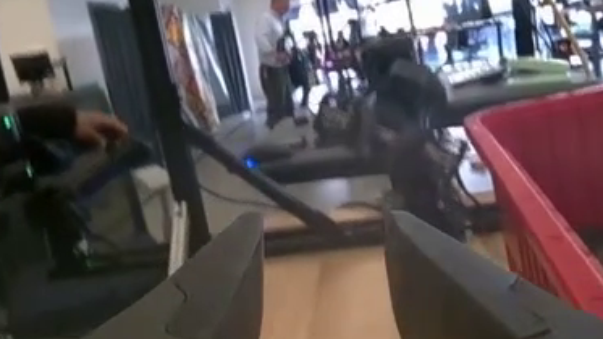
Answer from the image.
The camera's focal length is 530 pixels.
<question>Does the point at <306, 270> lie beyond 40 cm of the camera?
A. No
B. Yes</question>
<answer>B.</answer>
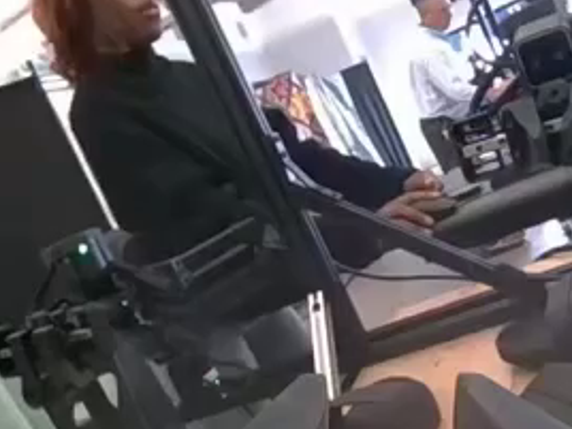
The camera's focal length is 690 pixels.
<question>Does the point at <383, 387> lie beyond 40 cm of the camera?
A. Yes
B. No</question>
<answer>A.</answer>
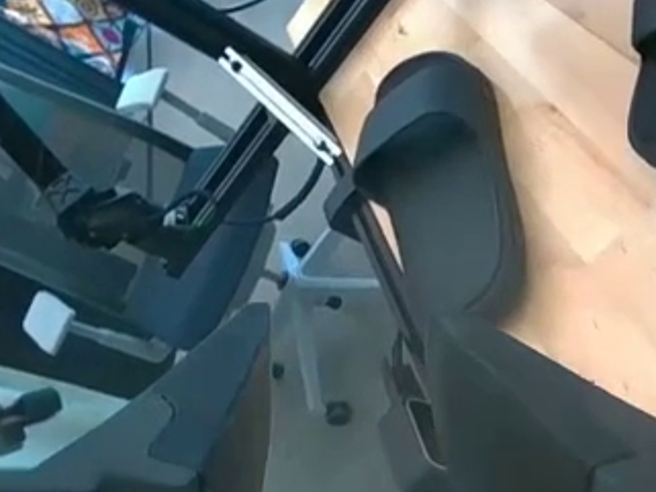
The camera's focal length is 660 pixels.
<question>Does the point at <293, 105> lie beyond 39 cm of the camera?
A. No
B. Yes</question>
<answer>B.</answer>
